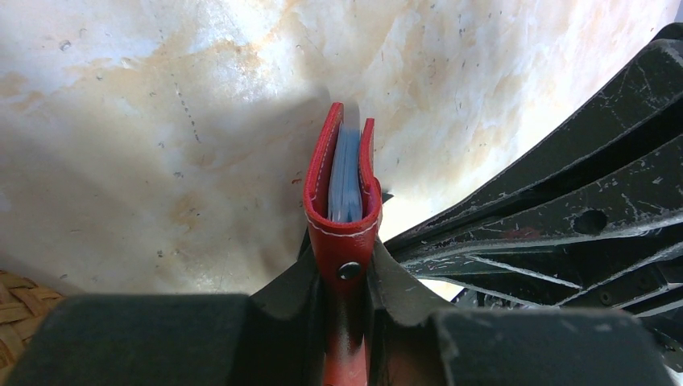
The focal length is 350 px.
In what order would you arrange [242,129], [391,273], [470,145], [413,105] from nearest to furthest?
[391,273], [242,129], [413,105], [470,145]

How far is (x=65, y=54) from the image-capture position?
0.091 meters

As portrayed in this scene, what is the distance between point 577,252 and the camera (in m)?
0.141

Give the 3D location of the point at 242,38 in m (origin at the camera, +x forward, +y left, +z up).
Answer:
(0.117, 0.035, 0.052)

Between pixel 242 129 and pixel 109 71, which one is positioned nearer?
pixel 109 71

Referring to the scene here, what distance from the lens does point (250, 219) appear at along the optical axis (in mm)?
148

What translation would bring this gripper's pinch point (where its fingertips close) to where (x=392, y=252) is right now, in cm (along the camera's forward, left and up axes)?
(0.2, -2.0, -0.6)

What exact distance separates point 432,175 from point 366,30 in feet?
0.330

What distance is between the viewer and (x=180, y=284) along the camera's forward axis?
13.9cm

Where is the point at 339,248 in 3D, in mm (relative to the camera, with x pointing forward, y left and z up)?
(90, 2, -14)

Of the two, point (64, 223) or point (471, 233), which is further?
point (471, 233)

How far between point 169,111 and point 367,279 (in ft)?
0.271

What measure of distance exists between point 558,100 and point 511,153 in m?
0.066

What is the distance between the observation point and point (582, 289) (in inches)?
5.47

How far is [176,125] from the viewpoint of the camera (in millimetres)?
115

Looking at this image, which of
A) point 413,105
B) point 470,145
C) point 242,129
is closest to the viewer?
point 242,129

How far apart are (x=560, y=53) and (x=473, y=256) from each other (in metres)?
0.200

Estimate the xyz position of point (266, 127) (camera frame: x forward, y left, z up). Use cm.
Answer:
(13.5, 3.1, 2.6)

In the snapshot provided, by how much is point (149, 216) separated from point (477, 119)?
19.0 cm

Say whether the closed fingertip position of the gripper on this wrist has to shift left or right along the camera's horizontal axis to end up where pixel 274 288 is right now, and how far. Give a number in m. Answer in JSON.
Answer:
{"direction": "left", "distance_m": 0.018}

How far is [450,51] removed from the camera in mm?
181

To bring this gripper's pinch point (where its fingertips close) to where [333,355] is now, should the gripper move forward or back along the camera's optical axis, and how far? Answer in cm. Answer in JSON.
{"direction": "back", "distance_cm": 3.1}

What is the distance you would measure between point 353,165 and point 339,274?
3.6cm

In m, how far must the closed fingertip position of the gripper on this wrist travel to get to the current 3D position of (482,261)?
0.059

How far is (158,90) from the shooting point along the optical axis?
0.108 m

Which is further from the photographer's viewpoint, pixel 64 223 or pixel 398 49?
pixel 398 49

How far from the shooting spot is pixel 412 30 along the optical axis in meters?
0.160
